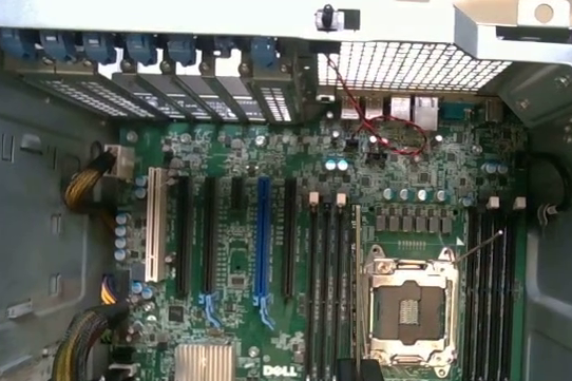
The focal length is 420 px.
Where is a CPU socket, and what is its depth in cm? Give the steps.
Location: (414, 308)
Edges: (411, 260), (411, 365)
Apparent span = 365 - 260 = 105 px
Actual span ≈ 8.3 cm
Depth = focal length · actual span / apparent span = 420 · 8.3 / 105 = 33.2 cm
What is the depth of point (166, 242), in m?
0.324
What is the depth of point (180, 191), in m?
0.320
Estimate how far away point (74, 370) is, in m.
0.244
